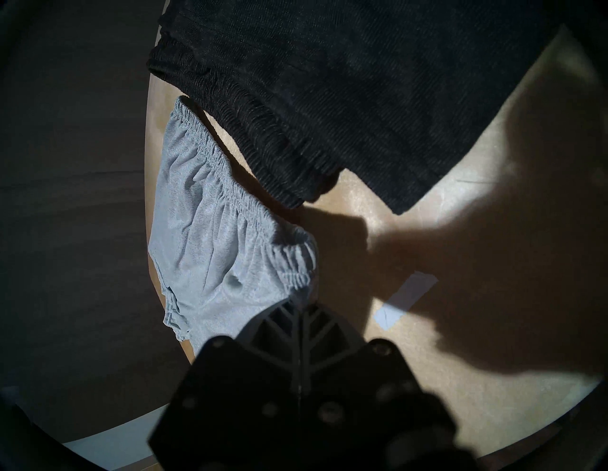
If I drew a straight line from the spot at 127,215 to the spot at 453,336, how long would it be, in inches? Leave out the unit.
48.6

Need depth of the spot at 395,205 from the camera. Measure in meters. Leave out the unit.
0.095

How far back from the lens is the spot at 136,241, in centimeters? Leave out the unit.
107.9

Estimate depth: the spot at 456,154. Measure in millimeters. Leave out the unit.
78

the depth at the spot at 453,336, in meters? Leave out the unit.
0.099

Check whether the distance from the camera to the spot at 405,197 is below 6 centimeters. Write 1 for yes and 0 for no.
0

